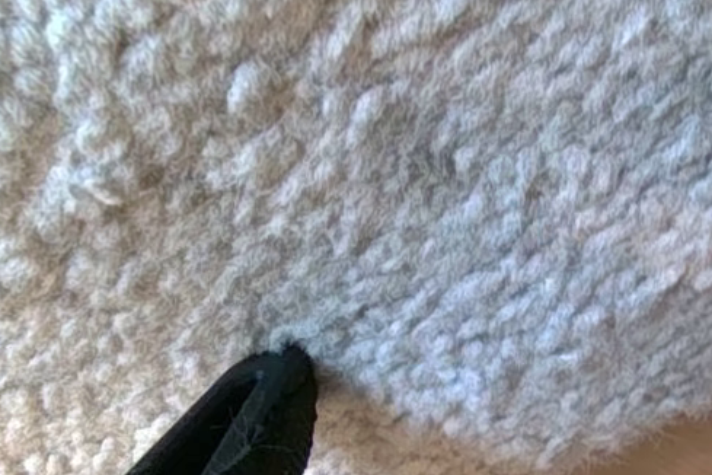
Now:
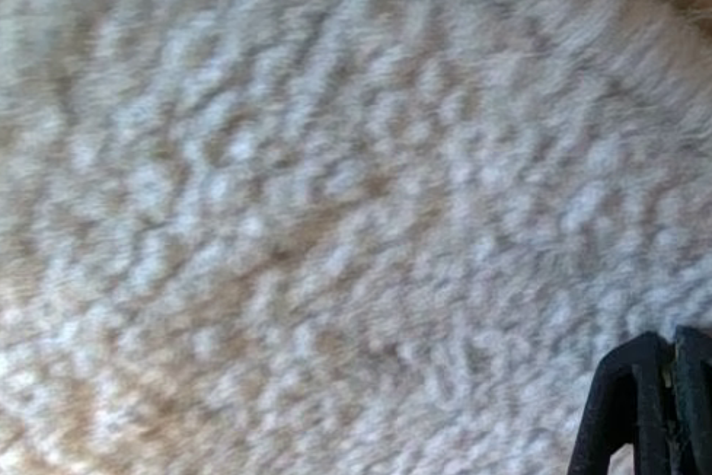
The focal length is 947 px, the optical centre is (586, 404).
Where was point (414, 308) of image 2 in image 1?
[512, 98]
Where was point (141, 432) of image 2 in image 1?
[103, 209]
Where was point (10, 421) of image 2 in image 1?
out of view
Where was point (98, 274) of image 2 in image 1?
out of view
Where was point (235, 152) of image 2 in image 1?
out of view
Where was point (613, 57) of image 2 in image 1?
out of view
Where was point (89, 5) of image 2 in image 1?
out of view
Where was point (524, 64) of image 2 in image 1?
out of view
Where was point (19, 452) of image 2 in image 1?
out of view
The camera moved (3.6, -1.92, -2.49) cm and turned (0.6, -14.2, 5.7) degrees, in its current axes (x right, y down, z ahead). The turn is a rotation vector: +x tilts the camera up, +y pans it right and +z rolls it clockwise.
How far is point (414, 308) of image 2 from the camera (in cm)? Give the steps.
Same point in image 1: (512, 98)
Lens distortion: small
With the camera's turn undone = (512, 98) rotated by (-0.6, 14.2, -5.7) degrees = (718, 104)
Shift in x = 718 - 414 = 304 px
Pixels from centre = 718 - 586 = 132 px
Depth = (focal length * move right - pixels from centre * move ahead) / shift = (947 * 3.6 - 132 * (-2.49)) / 304 = (3409.2 - (-328.68)) / 304 = 3737.88 / 304 = 12.3 cm
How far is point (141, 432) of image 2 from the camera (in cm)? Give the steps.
Same point in image 1: (103, 209)
Lens distortion: small
With the camera's turn undone = (103, 209) rotated by (-0.6, 14.2, -5.7) degrees = (356, 270)
Shift in x = 356 - 141 = 215 px
Pixels from centre = 356 - 586 = -230 px
Depth = (focal length * move right - pixels from centre * move ahead) / shift = (947 * 3.6 - (-230) * (-2.49)) / 215 = (3409.2 - 572.7) / 215 = 2836.5 / 215 = 13.2 cm
